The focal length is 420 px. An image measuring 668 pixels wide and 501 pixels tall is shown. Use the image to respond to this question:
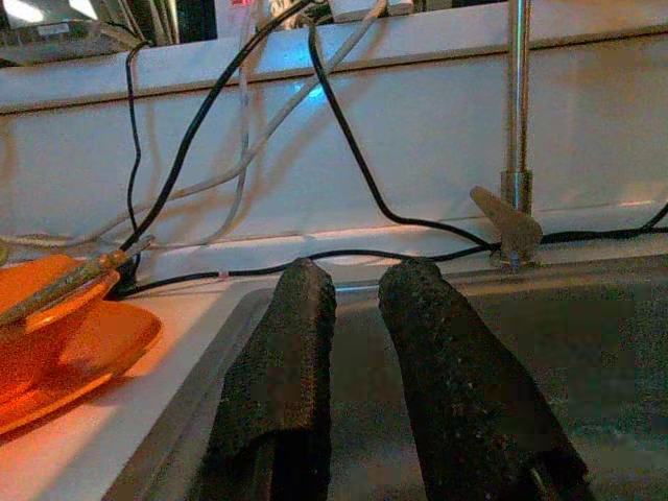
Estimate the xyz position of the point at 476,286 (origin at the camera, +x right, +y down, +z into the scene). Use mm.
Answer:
(122, 37, 354)

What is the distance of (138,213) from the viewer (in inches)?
16.99

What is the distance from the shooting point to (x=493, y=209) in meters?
0.35

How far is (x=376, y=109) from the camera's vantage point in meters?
0.40

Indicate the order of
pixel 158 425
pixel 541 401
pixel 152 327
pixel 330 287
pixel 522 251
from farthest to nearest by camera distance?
pixel 522 251, pixel 152 327, pixel 158 425, pixel 330 287, pixel 541 401

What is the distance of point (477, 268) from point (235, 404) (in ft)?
1.17

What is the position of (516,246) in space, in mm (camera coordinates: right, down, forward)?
(159, 3, 363)

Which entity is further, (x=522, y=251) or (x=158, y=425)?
(x=522, y=251)

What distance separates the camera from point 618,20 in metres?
0.36

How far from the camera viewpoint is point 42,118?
42.3 centimetres

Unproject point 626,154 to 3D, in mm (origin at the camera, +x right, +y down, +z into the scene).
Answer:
(283, -84, 401)

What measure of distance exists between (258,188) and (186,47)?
0.14 metres

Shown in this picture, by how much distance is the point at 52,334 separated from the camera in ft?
0.81

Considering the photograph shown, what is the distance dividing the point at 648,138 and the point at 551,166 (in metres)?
0.09

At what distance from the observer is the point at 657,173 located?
0.40m

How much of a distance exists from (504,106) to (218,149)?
0.907 feet

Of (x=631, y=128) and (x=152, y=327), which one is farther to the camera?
(x=631, y=128)

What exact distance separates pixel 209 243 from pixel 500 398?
42.0cm

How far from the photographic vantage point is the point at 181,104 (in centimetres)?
41.0

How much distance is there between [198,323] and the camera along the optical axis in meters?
0.33

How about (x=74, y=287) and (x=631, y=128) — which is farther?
(x=631, y=128)

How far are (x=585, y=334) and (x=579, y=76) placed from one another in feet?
0.77

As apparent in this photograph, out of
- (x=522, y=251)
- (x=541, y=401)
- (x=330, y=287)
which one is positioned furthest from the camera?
(x=522, y=251)
